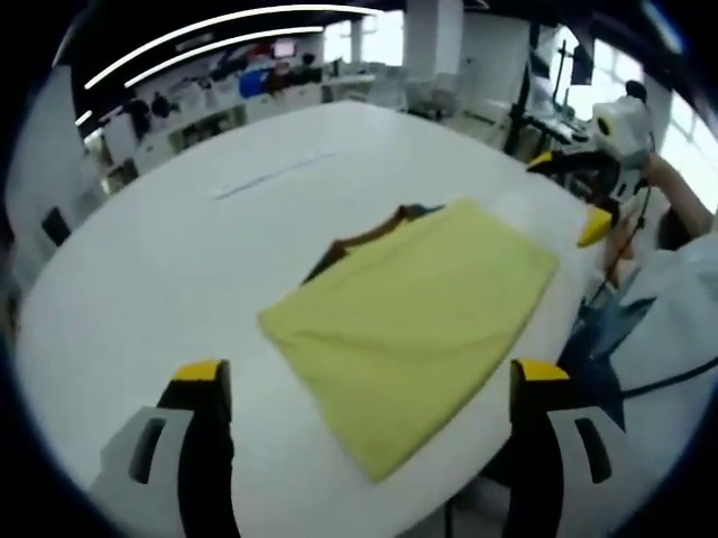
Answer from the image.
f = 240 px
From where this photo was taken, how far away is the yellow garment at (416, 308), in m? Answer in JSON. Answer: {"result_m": 0.239}
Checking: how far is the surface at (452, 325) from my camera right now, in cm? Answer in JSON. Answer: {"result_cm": 22.5}
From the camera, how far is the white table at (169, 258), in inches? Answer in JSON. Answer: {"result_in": 11.5}
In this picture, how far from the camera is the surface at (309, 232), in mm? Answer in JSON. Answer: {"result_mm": 326}
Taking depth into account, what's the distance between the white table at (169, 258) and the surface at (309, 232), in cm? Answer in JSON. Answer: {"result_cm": 24.9}
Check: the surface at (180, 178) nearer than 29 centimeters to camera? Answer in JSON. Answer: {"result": false}
